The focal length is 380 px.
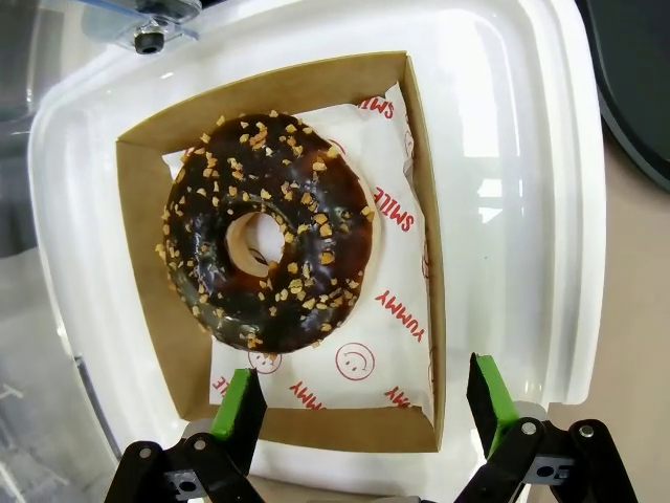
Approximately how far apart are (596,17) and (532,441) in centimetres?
15.6

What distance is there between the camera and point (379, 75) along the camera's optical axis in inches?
4.79

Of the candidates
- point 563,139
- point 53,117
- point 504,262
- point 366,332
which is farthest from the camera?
point 53,117

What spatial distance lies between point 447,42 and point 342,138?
0.056 meters

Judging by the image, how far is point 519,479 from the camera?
7.0 centimetres

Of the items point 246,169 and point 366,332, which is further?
point 366,332

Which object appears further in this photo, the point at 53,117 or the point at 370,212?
the point at 53,117

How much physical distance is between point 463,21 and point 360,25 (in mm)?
40

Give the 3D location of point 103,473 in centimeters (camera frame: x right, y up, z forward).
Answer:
(-18.3, -17.1, 22.6)

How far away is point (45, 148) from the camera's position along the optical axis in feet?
0.627

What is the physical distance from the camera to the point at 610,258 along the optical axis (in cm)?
12.6

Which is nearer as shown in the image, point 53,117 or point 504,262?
point 504,262

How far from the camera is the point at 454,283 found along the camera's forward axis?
0.475ft

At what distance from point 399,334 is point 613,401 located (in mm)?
113

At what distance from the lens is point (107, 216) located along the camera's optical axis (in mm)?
202

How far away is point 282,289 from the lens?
0.129m

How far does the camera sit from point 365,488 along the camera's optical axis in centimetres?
18.5

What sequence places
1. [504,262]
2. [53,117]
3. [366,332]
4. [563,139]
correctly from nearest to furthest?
1. [563,139]
2. [504,262]
3. [366,332]
4. [53,117]

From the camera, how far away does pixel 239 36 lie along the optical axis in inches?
5.51

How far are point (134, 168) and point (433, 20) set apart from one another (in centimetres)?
14.1

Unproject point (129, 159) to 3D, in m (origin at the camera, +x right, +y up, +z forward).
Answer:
(-0.093, 0.044, 0.151)

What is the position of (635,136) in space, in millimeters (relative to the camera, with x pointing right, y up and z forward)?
(118, 47, 110)

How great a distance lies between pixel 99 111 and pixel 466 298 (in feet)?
0.735
